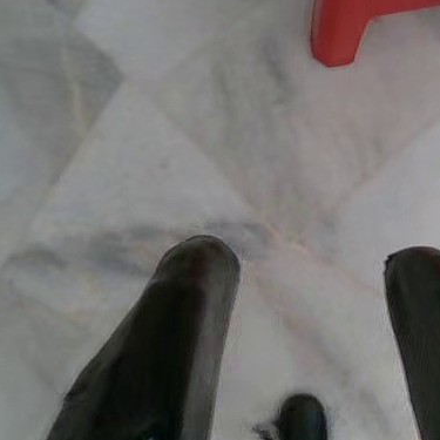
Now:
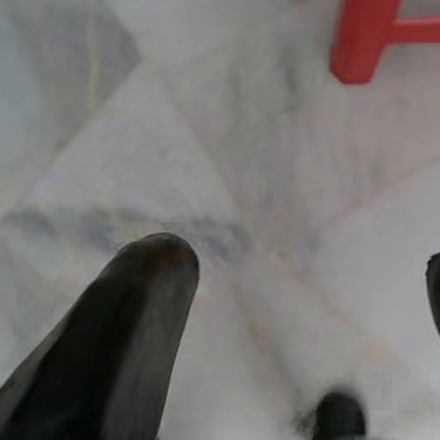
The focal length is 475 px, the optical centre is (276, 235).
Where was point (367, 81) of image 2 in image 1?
[352, 61]
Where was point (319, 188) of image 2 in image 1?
[326, 170]
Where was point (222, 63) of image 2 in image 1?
[205, 67]
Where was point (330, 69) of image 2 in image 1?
[313, 56]
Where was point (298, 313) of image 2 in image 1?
[330, 296]
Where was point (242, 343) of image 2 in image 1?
[280, 336]
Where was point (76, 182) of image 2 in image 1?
[78, 209]
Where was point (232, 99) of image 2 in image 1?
[222, 99]
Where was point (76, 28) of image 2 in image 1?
[49, 58]
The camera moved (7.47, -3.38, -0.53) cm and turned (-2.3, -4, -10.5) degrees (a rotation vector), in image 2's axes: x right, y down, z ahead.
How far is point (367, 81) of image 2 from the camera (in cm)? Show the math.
Same point in image 1: (352, 61)
Lens distortion: small
With the camera's turn undone = (352, 61) rotated by (2.3, 4, 10.5) degrees = (421, 57)
Disparity in x = 421 - 367 = 54 px
Pixels from centre = 421 - 276 = 145 px
Depth = (focal length × move right - pixels from centre × move ahead) / disparity = (475 × 7.47 - 145 × (-0.53)) / 54 = (3548.25 - (-76.85)) / 54 = 3625.1 / 54 = 67.1 cm
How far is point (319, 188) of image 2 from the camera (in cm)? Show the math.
Same point in image 1: (326, 170)
Lens distortion: small
With the camera's turn undone = (326, 170) rotated by (2.3, 4, 10.5) degrees = (373, 163)
Disparity in x = 373 - 319 = 54 px
Pixels from centre = 373 - 276 = 97 px
Depth = (focal length × move right - pixels from centre × move ahead) / disparity = (475 × 7.47 - 97 × (-0.53)) / 54 = (3548.25 - (-51.41)) / 54 = 3599.66 / 54 = 66.7 cm
